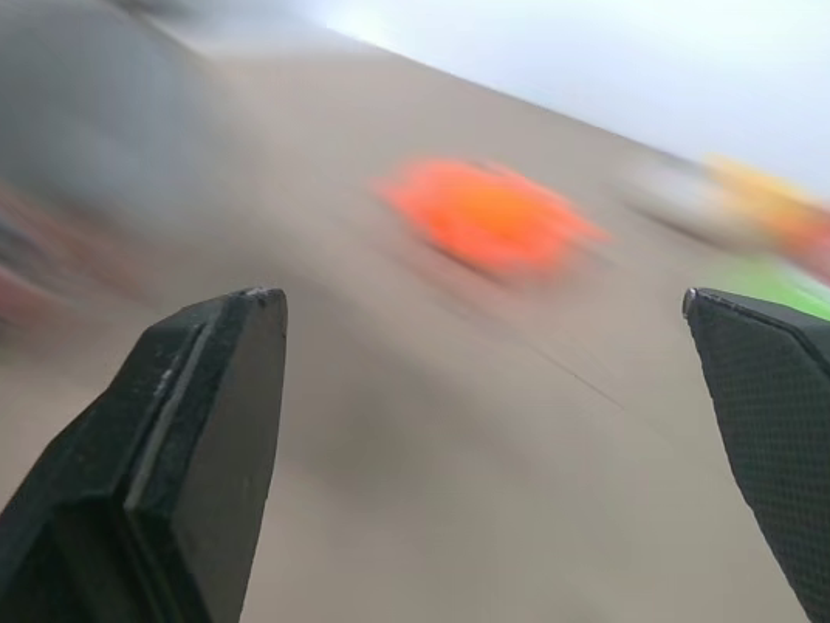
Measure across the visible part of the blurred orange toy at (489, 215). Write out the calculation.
True span ≈ 6.2 cm
Endpoints: (465, 264), (511, 173)
Span in the image = √((511 − 465)² + (264 − 173)²) = 102 px
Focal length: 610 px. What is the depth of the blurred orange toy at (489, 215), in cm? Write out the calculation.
Depth = focal length × true span / span in the image = 610 × 6.2 / 102 = 37.1 cm
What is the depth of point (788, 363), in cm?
7.4
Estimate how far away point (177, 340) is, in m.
0.071
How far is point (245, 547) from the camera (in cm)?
7.3
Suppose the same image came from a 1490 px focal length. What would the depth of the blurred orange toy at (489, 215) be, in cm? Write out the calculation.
Depth = focal length × true span / span in the image = 1490 × 6.2 / 102 = 90.6 cm
